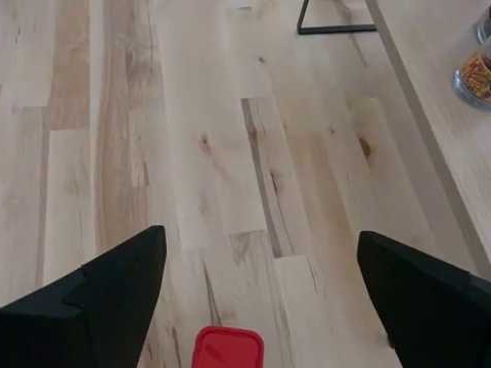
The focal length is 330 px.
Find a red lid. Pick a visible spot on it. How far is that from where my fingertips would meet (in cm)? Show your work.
Where the fingertips would meet: pixel (264, 243), depth ≈ 10.9 cm
Red lid: pixel (227, 347), depth ≈ 22.5 cm
Forward = object depth - fingertip depth = 22.5 - 10.9 = 11.6 cm
Right of the fingertips ≈ -1.4 cm
Down from the fingertips ≈ 9.1 cm
Distance = sqrt(forward^2 + right^2 + down^2) = sqrt(11.6^2 + (-1.4)^2 + 9.1^2) = 14.8 cm
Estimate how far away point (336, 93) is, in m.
0.420
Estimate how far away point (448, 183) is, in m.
0.219
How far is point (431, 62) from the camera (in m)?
0.253
